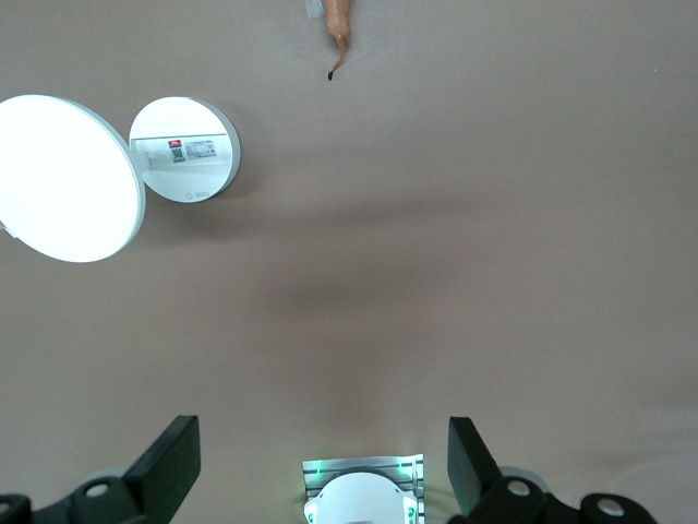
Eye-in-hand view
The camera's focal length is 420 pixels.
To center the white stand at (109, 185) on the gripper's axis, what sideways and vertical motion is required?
left 15.8 centimetres, up 10.7 centimetres
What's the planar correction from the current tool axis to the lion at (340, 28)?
left 0.2 centimetres, up 28.2 centimetres
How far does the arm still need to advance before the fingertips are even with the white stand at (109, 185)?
13.6 centimetres
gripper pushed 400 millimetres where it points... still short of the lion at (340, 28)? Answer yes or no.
no
